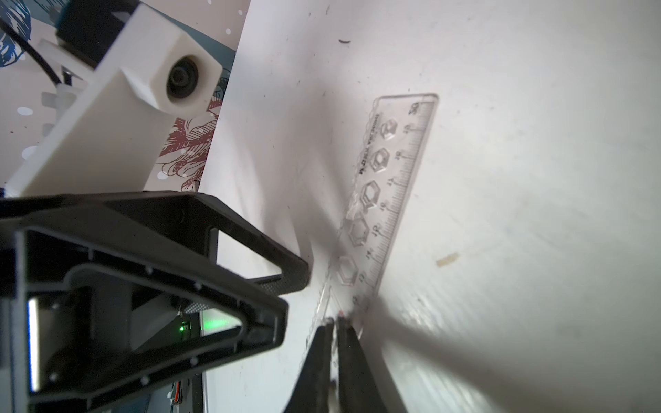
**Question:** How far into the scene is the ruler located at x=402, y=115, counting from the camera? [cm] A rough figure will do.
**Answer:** 9cm.

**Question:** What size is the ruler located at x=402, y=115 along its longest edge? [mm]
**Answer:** 93mm.

